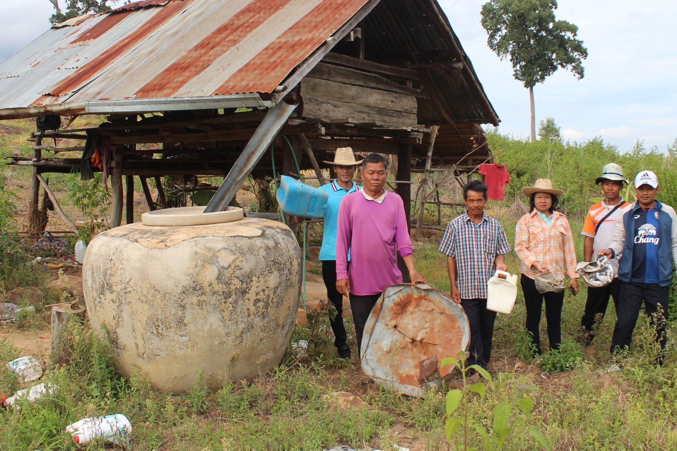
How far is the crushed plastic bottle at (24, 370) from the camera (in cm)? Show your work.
Edge pixels: (7, 368), (42, 368)
Real size ≈ 26.7 cm
Size in pixels = 42 - 7 = 35 px
Focal length ≈ 580 px
Depth = focal length · real size / size in pixels = 580 · 26.7 / 35 = 442.5 cm
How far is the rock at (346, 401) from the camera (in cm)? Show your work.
Edge pixels: (326, 402), (365, 402)
Real size ≈ 27.4 cm
Size in pixels = 365 - 326 = 39 px
Depth = focal length · real size / size in pixels = 580 · 27.4 / 39 = 407.5 cm
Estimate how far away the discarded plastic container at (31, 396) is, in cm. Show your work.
Edge pixels: (4, 403), (57, 385)
Real size ≈ 38.0 cm
Size in pixels = √((57 - 4)² + (403 - 385)²) = 56 px
Depth = focal length · real size / size in pixels = 580 · 38.0 / 56 = 393.6 cm
